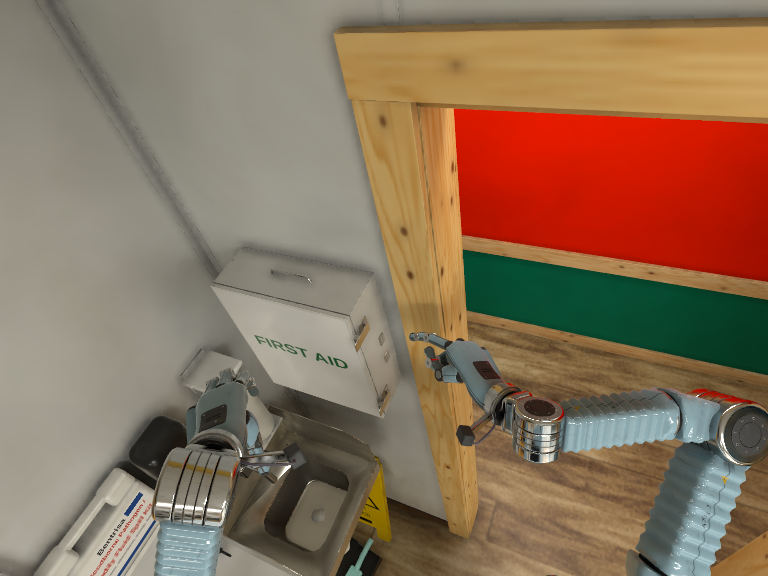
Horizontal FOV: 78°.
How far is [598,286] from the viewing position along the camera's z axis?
2392 millimetres

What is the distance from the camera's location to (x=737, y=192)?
1.775 m

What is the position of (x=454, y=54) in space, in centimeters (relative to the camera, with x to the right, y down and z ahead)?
(8.3, -27.5, 55.4)

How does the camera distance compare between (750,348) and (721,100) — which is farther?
(750,348)

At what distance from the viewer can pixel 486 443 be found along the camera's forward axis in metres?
2.474

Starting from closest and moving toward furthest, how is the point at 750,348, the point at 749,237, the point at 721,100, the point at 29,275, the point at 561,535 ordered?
the point at 721,100 < the point at 29,275 < the point at 749,237 < the point at 561,535 < the point at 750,348

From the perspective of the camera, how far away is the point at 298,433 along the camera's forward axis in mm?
1678

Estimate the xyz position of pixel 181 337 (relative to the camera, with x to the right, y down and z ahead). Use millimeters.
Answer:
(-508, 124, 1183)

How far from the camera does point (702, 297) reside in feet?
7.181

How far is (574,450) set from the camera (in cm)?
64.2

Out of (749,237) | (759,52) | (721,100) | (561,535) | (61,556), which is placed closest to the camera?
(759,52)

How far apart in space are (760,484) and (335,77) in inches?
102.19

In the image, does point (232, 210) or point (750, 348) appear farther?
point (750, 348)

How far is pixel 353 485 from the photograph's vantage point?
153.0cm

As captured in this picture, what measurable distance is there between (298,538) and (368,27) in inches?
61.31

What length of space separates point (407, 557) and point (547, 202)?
5.762 ft

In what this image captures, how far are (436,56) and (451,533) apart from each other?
7.226 feet

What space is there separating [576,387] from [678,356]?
1.816 ft

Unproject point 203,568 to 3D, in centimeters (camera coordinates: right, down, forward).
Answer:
(-18.2, 28.3, 47.5)

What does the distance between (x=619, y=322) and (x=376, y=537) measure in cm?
166.5

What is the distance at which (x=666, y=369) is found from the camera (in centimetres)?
257.9

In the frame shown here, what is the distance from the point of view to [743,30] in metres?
0.432

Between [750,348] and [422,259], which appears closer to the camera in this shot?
[422,259]
